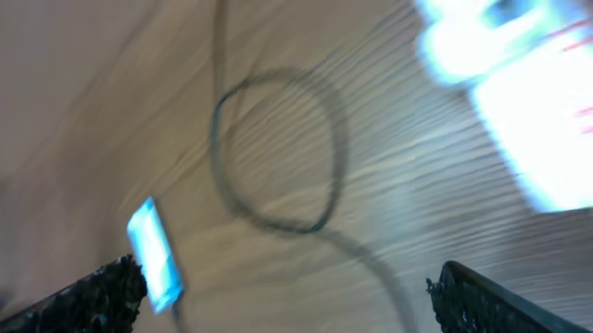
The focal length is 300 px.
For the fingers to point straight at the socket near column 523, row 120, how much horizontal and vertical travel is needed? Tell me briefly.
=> Slide 0.156 m to the right and 0.014 m up.
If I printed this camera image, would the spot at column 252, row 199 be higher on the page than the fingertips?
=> Yes.
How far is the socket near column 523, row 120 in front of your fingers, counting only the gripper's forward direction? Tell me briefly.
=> Approximately 0.127 m.
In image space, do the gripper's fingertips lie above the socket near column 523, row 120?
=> No.
